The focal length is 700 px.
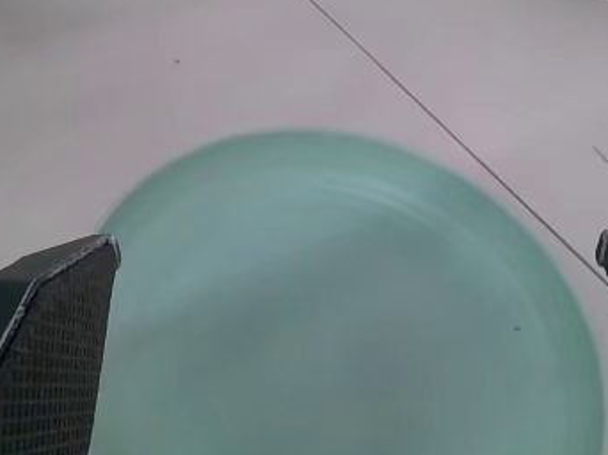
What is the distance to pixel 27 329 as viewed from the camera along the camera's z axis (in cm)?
6.8

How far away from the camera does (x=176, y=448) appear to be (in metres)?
0.233

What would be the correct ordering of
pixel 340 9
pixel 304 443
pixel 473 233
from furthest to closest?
pixel 340 9, pixel 473 233, pixel 304 443

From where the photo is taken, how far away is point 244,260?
289mm

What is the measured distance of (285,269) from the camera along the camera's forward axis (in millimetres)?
291

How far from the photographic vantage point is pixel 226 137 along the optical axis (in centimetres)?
33.4

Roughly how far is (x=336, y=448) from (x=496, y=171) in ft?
0.583

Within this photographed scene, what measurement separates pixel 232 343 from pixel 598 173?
0.225 metres

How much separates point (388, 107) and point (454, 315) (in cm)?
13.0

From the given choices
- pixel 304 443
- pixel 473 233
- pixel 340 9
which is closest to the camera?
pixel 304 443

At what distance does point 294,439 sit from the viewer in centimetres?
24.7

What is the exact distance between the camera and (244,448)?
24.0cm

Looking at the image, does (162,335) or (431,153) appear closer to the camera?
(162,335)

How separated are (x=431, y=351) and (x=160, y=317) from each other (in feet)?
0.351

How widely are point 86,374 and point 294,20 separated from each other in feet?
1.148

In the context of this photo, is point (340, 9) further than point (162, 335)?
Yes

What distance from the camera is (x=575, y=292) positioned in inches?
12.79

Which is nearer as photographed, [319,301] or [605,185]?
[319,301]

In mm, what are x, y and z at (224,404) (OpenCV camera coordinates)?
(-28, 63, 248)

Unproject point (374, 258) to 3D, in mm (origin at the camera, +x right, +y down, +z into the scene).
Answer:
(30, 13, 305)

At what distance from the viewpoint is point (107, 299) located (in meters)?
0.094

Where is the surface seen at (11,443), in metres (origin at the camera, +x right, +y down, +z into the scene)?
(-0.028, 0.020, 0.065)

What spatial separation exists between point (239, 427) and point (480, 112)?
22.9 cm
